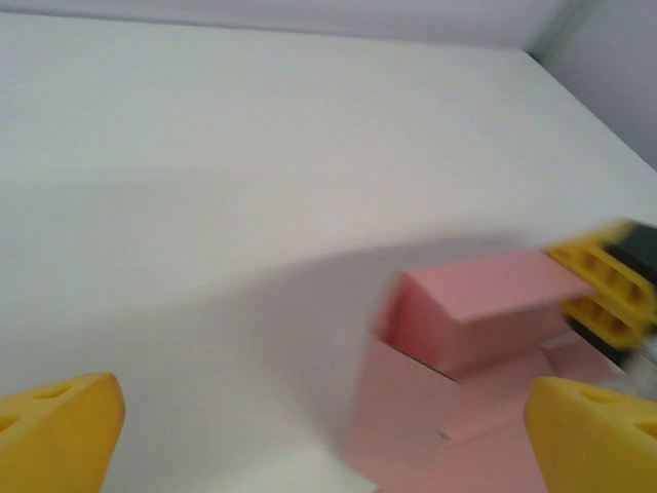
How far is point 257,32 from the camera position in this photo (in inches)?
18.67

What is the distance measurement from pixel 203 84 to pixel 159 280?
22.2 centimetres

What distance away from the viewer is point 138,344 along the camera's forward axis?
22.6cm

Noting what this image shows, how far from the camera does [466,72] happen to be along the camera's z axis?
1.920 ft

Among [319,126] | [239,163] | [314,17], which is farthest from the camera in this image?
[314,17]

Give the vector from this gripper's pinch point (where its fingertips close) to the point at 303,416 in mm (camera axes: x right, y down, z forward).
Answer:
(-14, 62, 136)

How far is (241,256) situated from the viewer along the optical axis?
0.282 metres

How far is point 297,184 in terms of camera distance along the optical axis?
34.2 centimetres

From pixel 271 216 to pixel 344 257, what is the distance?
0.065 meters

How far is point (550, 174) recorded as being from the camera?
47.9 centimetres

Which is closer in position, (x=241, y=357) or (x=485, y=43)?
(x=241, y=357)

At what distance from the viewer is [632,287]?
18.5 cm

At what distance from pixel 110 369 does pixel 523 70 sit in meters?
0.721

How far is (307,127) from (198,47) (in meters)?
0.150

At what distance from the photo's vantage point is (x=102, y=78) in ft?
1.140

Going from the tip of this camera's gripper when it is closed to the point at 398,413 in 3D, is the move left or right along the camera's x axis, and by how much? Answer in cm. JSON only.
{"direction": "right", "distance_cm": 3.1}

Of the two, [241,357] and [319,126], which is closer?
[241,357]

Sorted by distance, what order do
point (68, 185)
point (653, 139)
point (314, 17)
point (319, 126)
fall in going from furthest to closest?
point (653, 139), point (314, 17), point (319, 126), point (68, 185)

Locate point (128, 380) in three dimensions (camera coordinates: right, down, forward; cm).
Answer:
(-10.5, 7.1, 21.3)

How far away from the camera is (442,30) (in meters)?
0.649

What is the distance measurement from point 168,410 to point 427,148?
35.4cm

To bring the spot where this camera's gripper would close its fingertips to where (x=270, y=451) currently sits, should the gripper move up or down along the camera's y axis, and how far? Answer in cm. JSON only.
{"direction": "down", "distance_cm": 7.5}

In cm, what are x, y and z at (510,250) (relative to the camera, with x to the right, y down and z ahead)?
(17.4, 0.3, 37.5)

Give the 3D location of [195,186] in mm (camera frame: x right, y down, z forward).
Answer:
(-99, -46, 307)

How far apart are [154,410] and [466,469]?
0.179 metres

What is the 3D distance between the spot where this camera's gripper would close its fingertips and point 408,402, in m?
0.096

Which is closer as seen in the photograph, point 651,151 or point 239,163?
point 239,163
